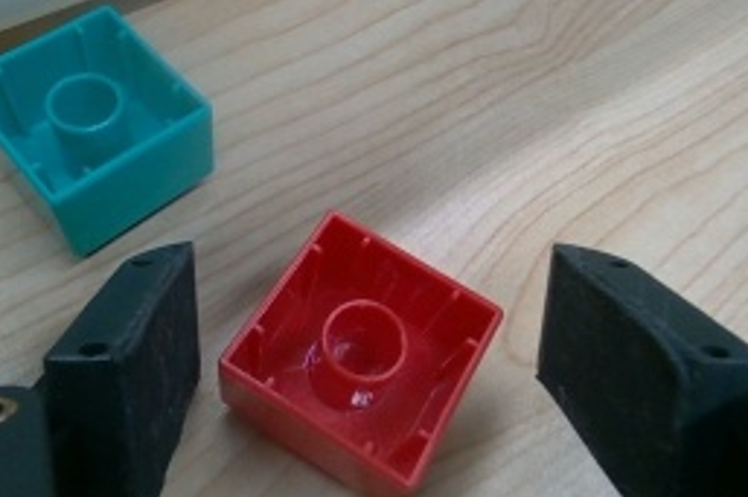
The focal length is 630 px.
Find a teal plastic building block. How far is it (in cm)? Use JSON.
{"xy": [91, 117], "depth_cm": 11.3}
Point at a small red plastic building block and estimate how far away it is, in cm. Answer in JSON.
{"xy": [353, 414], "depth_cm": 10.0}
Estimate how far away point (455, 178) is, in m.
0.136
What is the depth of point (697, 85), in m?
0.159
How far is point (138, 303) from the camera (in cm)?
7.4
